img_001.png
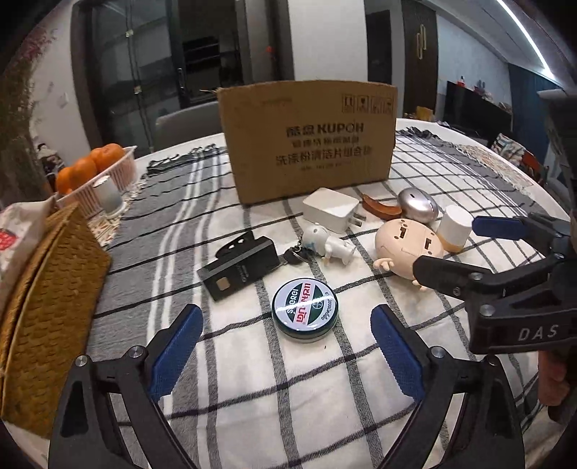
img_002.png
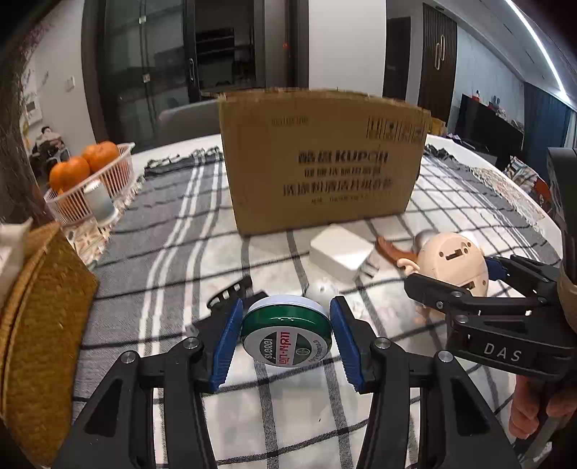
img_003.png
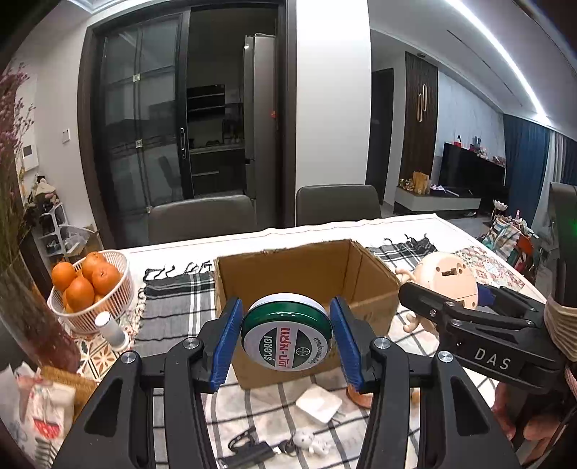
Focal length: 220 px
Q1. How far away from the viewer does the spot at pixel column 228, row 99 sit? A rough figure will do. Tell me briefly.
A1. Somewhere near 2.78 m.

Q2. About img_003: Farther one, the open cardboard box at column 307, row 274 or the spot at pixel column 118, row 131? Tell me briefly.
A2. The spot at pixel column 118, row 131 is further.

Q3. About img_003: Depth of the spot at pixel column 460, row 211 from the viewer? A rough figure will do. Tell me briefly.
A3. The camera is 2.71 m from the spot at pixel column 460, row 211.

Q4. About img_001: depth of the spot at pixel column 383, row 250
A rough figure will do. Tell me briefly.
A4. 0.18 m.

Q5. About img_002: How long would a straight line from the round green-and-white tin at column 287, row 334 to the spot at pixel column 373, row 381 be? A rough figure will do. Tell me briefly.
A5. Approximately 0.05 m.

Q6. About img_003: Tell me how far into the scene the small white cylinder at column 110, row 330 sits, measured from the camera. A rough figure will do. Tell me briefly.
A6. 0.29 m, roughly.

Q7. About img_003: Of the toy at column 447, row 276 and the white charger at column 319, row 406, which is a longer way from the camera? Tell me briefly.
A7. The white charger is farther.

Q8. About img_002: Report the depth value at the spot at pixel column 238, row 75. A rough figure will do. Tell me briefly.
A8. About 2.67 m from the camera.

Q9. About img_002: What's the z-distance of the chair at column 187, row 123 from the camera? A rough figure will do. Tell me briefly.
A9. That's 0.58 m.

